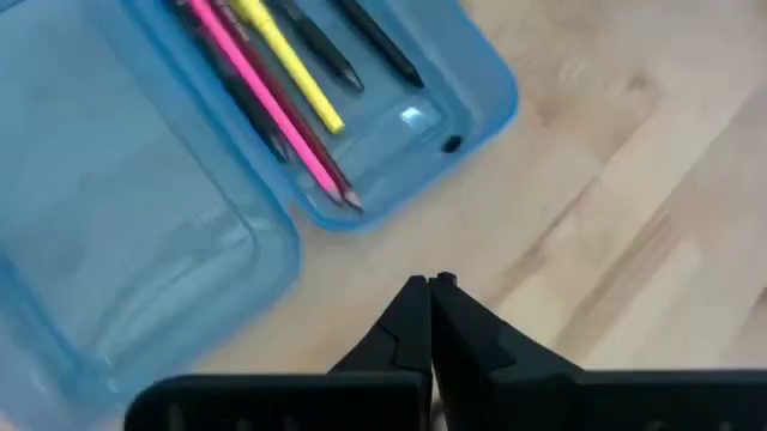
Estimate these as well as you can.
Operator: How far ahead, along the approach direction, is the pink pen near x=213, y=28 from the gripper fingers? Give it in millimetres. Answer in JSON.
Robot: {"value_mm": 128}
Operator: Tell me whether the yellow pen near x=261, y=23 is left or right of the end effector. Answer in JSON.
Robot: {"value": "left"}
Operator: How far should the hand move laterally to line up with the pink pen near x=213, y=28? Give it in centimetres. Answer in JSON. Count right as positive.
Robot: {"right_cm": -10.2}
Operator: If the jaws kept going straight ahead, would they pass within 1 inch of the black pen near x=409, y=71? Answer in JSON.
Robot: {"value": false}
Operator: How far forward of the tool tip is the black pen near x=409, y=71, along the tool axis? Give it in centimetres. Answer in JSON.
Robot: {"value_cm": 14.8}
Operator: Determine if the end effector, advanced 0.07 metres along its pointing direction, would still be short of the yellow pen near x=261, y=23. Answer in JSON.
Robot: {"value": true}
